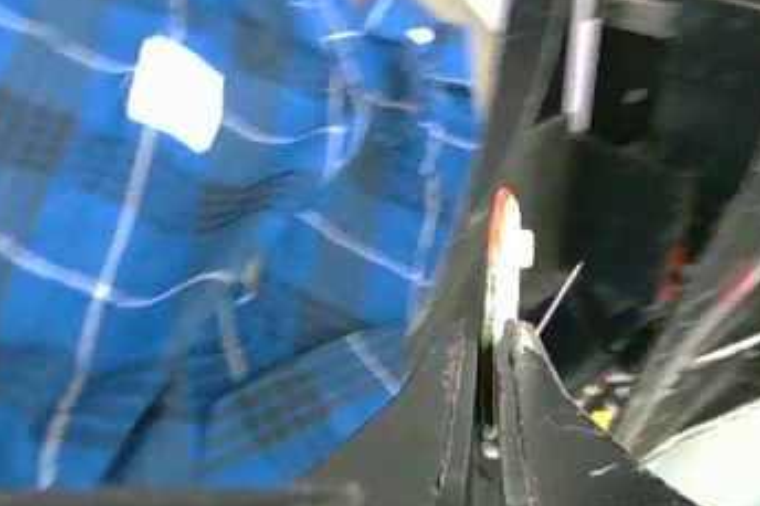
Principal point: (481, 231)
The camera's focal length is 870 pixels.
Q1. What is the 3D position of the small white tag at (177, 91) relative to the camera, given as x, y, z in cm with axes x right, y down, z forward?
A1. (-15.5, -7.1, 44.0)

